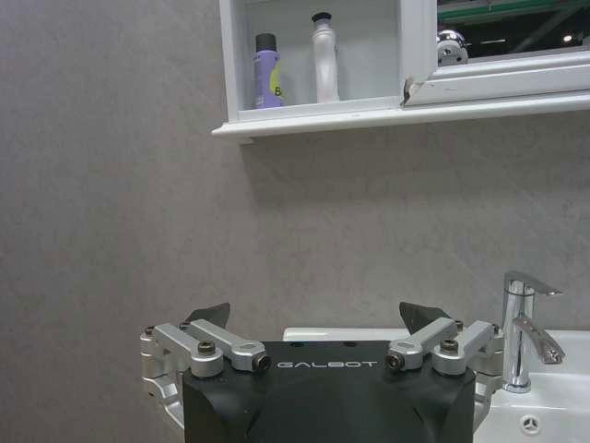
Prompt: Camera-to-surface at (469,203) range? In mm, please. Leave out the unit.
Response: 626

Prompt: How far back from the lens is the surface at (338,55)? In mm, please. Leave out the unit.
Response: 645

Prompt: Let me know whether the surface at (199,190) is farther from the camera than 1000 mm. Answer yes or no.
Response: No.

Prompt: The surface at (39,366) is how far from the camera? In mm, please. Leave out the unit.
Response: 857

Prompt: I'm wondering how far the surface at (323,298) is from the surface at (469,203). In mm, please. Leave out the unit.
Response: 317

